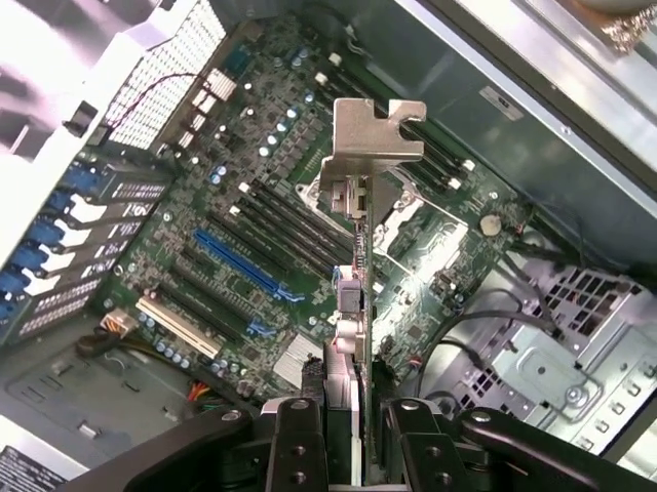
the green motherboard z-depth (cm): 36.6
